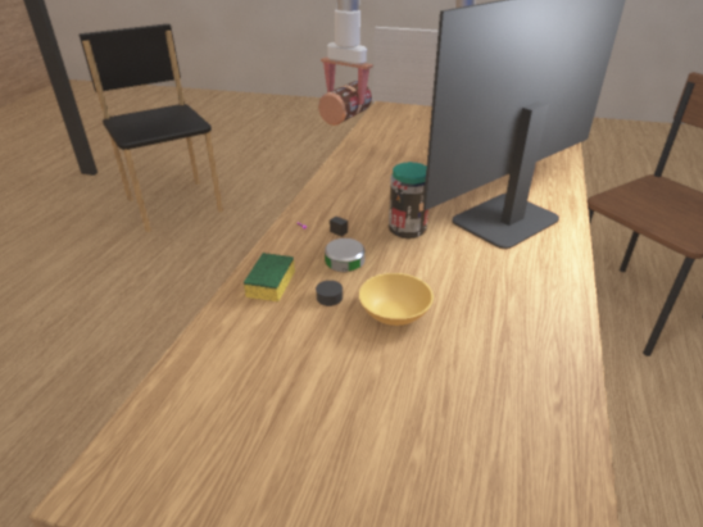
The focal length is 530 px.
depth excess of the point at x=565, y=92 over the cap at x=329, y=292 ... 0.171 m
the monitor at x=511, y=98 vs the point at x=463, y=200 nearer camera ... the monitor at x=511, y=98
the bowl at x=395, y=298 distance to camera ... 1.018 m
depth to the sponge at x=270, y=277 ... 1.021 m
point-to-point distance the sponge at x=270, y=277–the point at x=565, y=92 ... 0.758 m
